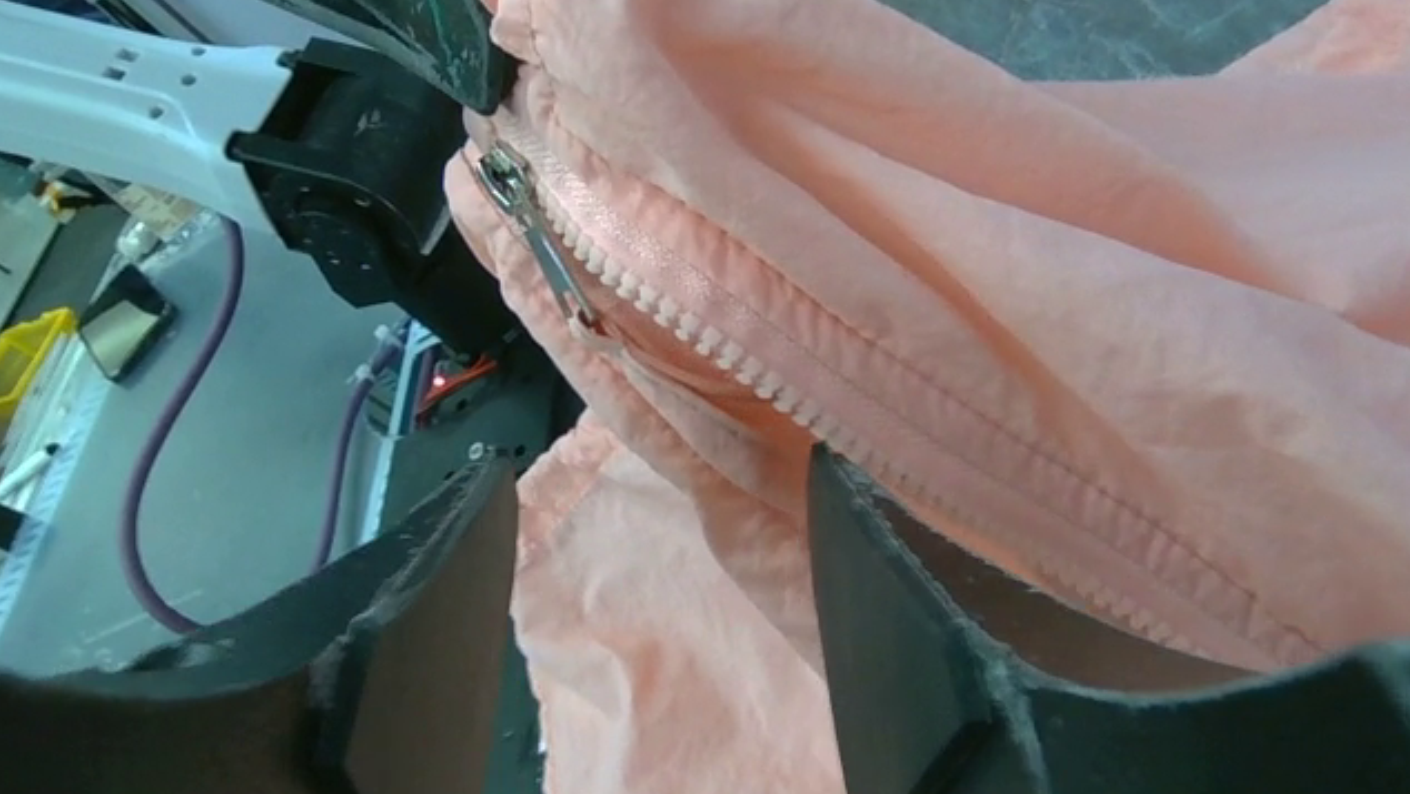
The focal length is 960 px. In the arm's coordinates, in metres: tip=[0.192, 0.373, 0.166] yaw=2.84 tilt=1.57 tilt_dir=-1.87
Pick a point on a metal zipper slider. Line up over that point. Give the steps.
Metal zipper slider: at (501, 170)
Where the gripper would land: (957, 738)
Gap right in the picture: about -0.007 m
Gap up in the picture: about 0.037 m
Picture right, in the arm's axes = (cos(yaw), sin(yaw)) = (cos(2.84), sin(2.84)) = (-0.955, 0.297)
Picture up, in the arm's axes = (-sin(yaw), cos(yaw)) = (-0.297, -0.955)
Move = gap right * picture right + gap up * picture up = -0.007 * (-0.955, 0.297) + 0.037 * (-0.297, -0.955) = (-0.004, -0.037) m
New position = tip + move = (0.192, 0.373) + (-0.004, -0.037) = (0.188, 0.336) m
Length of the move = sqrt((-0.004)^2 + (-0.037)^2) = 0.037 m
Lined up already (within 0.02 m)? 0.037 >= 0.02, so no
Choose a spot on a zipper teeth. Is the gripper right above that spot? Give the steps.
Zipper teeth: at (699, 336)
Where the gripper would land: (957, 738)
Gap right in the picture: about 0.019 m, ignoring height (the point only appears left of the landing spot because of the viewpoint)
Gap up in the picture: about 0.002 m
Picture right, in the arm's axes = (cos(yaw), sin(yaw)) = (cos(2.84), sin(2.84)) = (-0.955, 0.297)
Picture up, in the arm's axes = (-sin(yaw), cos(yaw)) = (-0.297, -0.955)
Move = gap right * picture right + gap up * picture up = 0.019 * (-0.955, 0.297) + 0.002 * (-0.297, -0.955) = (-0.019, 0.004) m
New position = tip + move = (0.192, 0.373) + (-0.019, 0.004) = (0.173, 0.377) m
Length of the move = sqrt((-0.019)^2 + 0.004^2) = 0.019 m
Lined up (within 0.02 m)? 0.019 < 0.02, so yes
